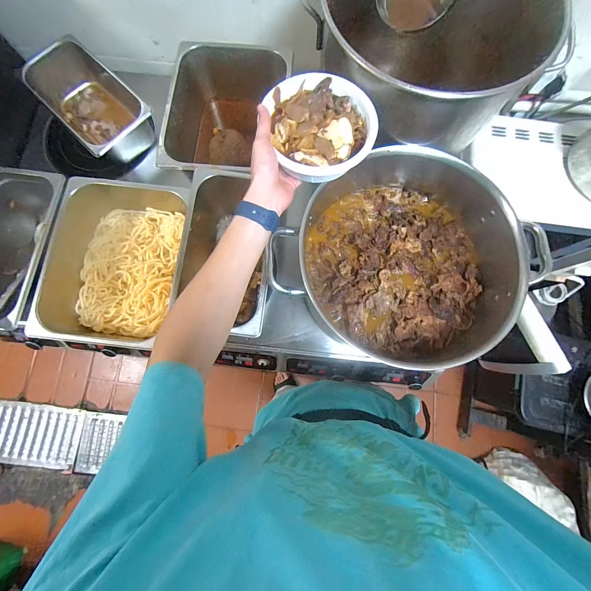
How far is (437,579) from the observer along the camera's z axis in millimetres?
172

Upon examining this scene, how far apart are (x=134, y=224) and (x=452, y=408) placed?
1.563 m

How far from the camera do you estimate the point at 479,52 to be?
1.805ft

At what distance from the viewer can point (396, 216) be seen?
568 mm

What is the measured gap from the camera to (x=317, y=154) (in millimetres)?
404

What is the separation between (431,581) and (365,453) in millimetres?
109

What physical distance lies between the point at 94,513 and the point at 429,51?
2.879ft

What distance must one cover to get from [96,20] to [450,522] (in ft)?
3.746

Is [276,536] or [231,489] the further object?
[231,489]

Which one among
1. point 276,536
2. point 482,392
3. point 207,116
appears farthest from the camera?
point 482,392

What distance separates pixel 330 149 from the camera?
1.327 feet

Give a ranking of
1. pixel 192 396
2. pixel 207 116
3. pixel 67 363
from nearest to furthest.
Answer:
pixel 192 396, pixel 207 116, pixel 67 363

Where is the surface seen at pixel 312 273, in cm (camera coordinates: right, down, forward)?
(3.2, -4.3, 54.1)

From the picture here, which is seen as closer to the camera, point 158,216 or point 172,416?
point 172,416

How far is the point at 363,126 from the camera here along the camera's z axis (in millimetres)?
433

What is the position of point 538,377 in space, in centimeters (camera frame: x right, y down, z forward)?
(92.8, 31.5, 107.3)

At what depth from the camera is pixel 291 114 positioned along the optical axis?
41.9cm

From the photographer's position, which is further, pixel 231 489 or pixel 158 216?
pixel 158 216

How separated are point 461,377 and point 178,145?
153.5 cm

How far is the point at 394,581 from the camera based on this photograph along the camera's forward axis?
17.2 centimetres

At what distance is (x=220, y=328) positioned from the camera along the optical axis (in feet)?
1.233

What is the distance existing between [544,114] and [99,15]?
1141 mm

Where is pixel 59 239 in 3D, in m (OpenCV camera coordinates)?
(-0.471, -0.111, 0.561)
